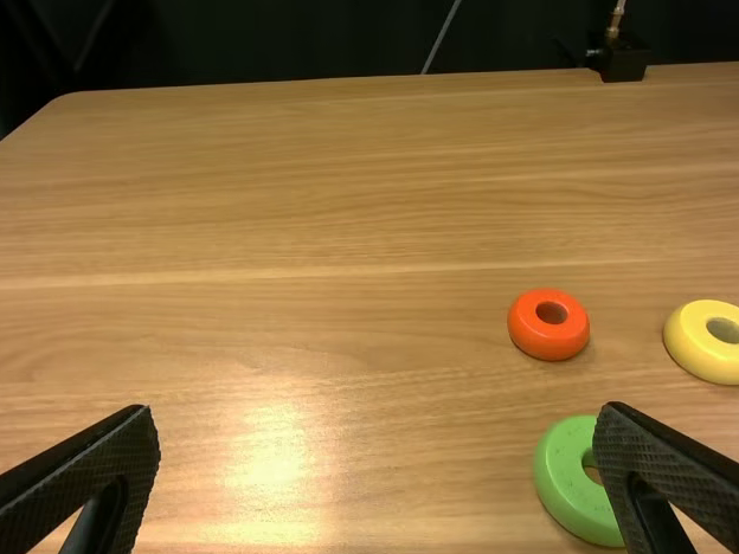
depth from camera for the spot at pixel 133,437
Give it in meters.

0.075m from the camera.

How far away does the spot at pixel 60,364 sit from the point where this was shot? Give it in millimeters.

Somewhere near 266mm.

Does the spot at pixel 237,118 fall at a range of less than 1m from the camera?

Yes.

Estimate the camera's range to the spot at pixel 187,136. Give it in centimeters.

Estimated at 47.3cm.

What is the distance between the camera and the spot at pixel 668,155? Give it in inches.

I'd estimate 15.9in.

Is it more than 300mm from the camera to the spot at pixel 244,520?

No.

